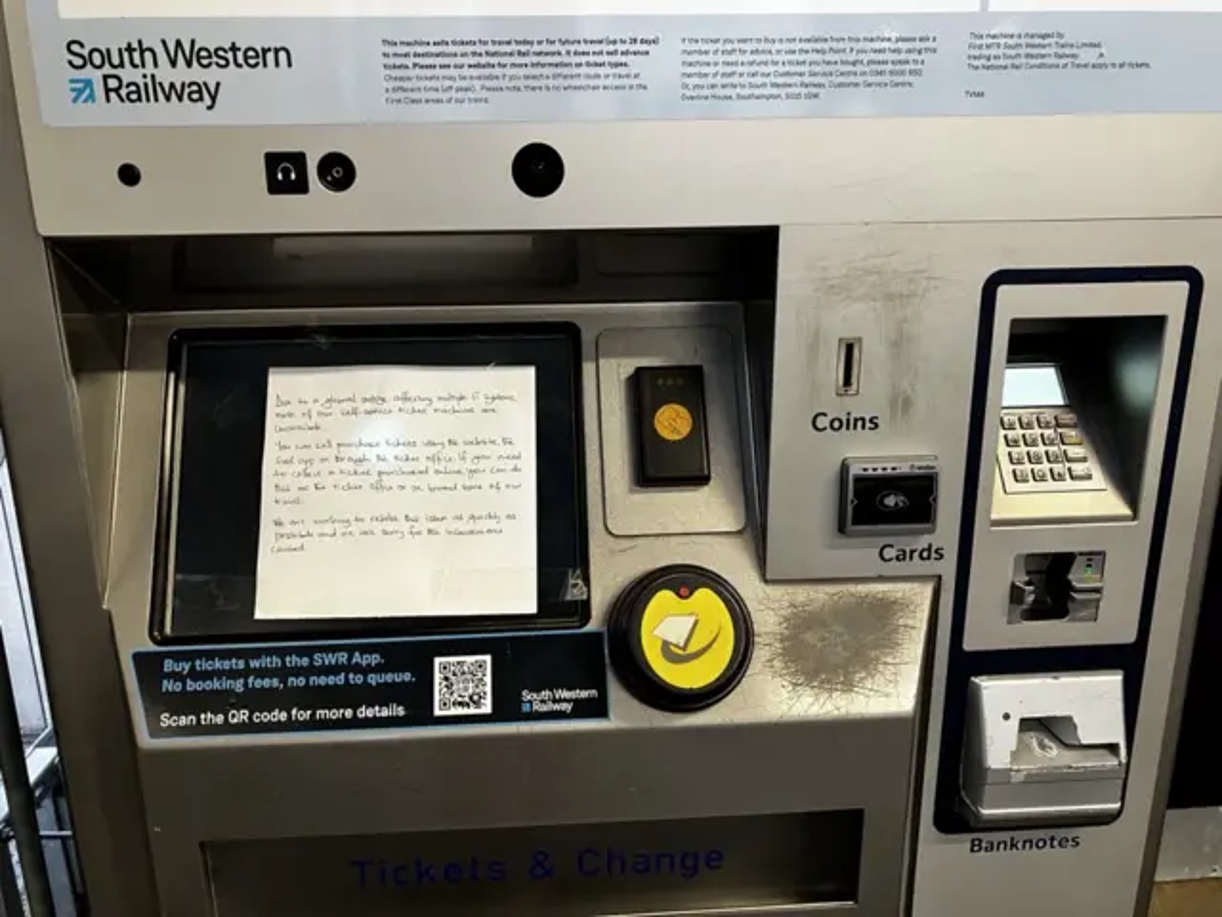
Guess how far the screen bezel at (x=379, y=335) is from the lens.
A) 4.2 ft
B) 9.1 ft
A
Find the distance between the touchscreen display at (x=373, y=482) and the camera.
A) 4.1 ft
B) 2.5 ft
A
What's the depth of the spot at (x=833, y=20) in this frame?
A) 1.9 ft
B) 3.8 ft
B
What distance separates the handwritten note paper from the camera?
A) 13.3 ft
B) 4.1 ft
C) 7.4 ft
B
7.7 ft: is the round black button housing at (x=680, y=639) farther than that from the camera?
A) No
B) Yes
A
Where along the depth axis is the machine instruction label at (x=373, y=684), counting from the camera?
A) 6.5 ft
B) 10.3 ft
C) 4.1 ft
C
distance camera the spot at (x=642, y=725)
A) 15.6 ft
B) 8.0 ft
C) 2.1 ft
D) 4.1 ft
D
